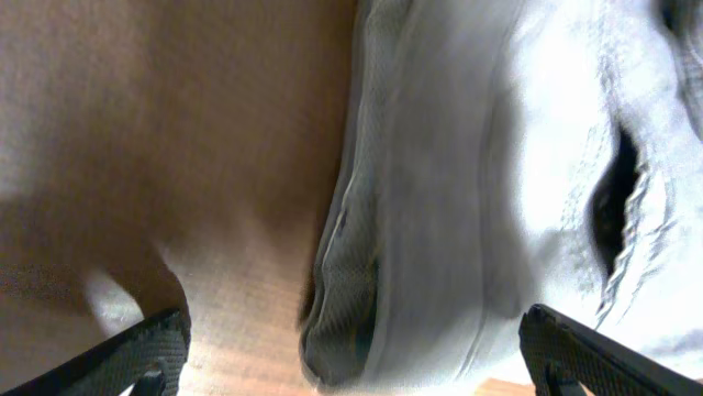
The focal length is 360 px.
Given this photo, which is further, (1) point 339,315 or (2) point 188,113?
(1) point 339,315

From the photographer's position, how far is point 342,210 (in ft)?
0.368

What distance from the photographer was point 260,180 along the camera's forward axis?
99 millimetres

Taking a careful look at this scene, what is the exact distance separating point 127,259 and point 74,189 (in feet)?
0.065

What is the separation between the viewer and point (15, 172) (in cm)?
7.2

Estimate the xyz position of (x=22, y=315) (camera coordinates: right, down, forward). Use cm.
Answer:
(-7.3, 2.6, 7.8)

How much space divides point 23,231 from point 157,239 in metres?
0.025

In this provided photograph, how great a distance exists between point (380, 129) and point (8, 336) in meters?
0.104

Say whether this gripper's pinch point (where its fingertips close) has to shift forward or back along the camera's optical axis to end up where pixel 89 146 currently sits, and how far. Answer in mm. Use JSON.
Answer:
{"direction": "back", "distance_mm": 18}

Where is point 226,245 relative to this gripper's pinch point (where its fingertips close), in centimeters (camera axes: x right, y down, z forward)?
(-3.4, -2.1, 0.3)

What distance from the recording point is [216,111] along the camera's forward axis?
0.292 feet

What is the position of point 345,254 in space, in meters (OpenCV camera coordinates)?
(-0.003, 0.018, 0.115)

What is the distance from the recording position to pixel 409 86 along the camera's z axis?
0.112 meters

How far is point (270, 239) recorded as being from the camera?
105 millimetres

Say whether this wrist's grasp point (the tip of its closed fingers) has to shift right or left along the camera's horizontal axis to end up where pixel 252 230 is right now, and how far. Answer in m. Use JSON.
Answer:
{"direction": "left", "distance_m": 0.028}

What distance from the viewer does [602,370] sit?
66 mm

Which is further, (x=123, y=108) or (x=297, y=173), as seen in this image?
(x=297, y=173)

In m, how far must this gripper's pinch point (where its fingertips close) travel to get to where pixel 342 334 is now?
0.028

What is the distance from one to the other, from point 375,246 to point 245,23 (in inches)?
2.91

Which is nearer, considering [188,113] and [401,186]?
[188,113]

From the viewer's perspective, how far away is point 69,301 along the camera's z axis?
82 mm

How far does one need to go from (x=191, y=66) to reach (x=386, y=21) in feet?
0.184

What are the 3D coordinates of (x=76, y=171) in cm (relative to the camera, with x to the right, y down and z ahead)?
(-6.1, -0.6, 7.7)

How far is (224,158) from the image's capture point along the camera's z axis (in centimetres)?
9.3
